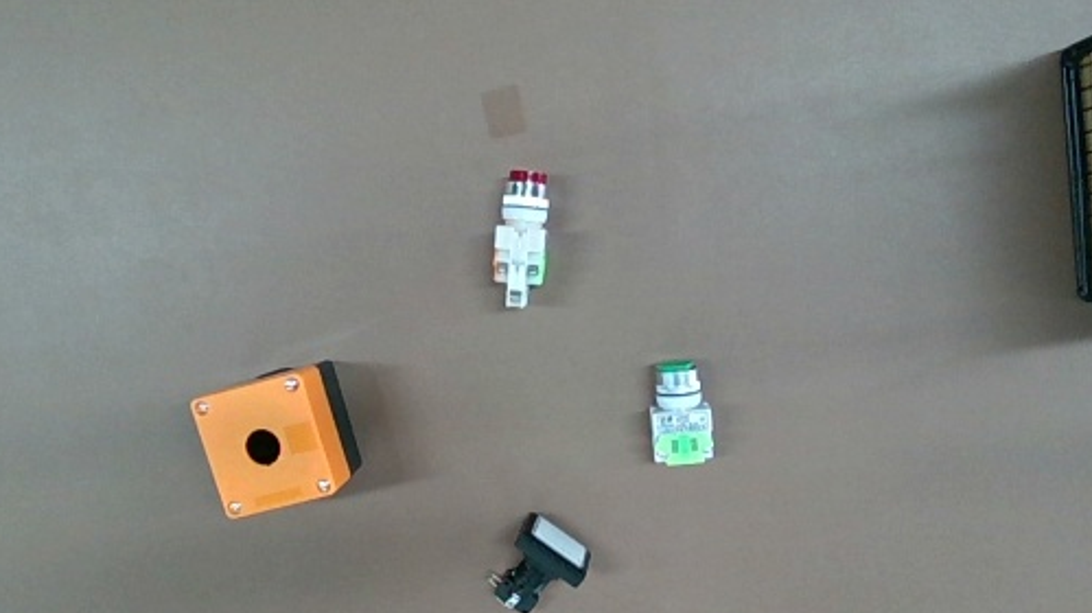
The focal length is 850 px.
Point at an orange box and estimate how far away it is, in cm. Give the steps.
Location: (274, 432)
Opposite edges: (209, 462), (349, 420)
Size in the image = √((349 − 209)² + (462 − 420)²) = 146 px
Actual size ≈ 8.8 cm
Distance = focal length × actual size / size in the image = 850 × 8.8 / 146 = 51.2 cm
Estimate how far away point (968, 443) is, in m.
0.554
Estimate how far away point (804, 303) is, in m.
0.543
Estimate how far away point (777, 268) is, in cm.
54.1
